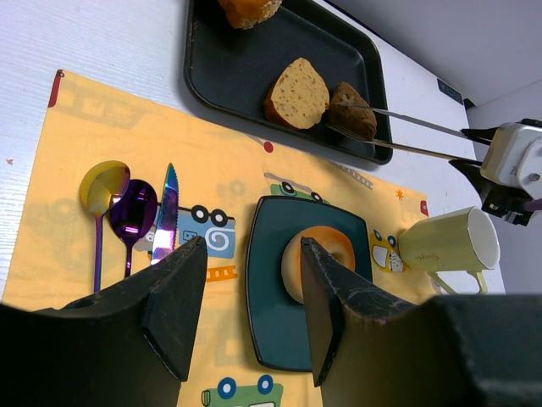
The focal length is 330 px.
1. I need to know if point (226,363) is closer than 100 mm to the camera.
Nope
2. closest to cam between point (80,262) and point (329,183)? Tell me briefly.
Of point (329,183) and point (80,262), the one nearer the lens is point (80,262).
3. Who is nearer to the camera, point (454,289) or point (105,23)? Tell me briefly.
In the comparison between point (454,289) and point (105,23), the closer to the camera is point (105,23).
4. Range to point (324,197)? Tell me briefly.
In this image, the depth of point (324,197) is roughly 435 mm.
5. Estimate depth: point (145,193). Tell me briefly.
The distance between the lens and point (145,193) is 286 mm.
